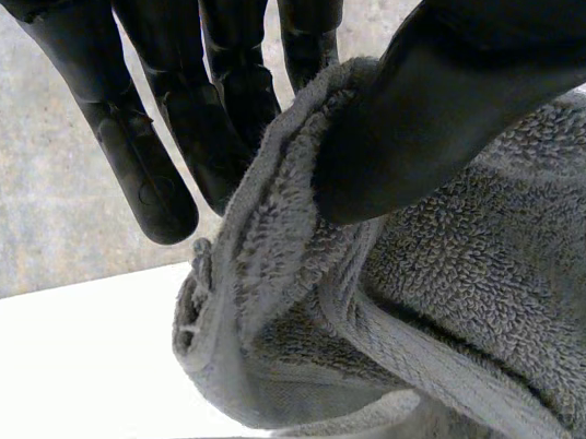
the point at (27, 310) farther than the point at (168, 92) by - 40.7 centimetres
depth reading for the point at (7, 50) - 54.4 centimetres
Euclidean distance the point at (56, 111) to the point at (2, 12) - 12.7 centimetres
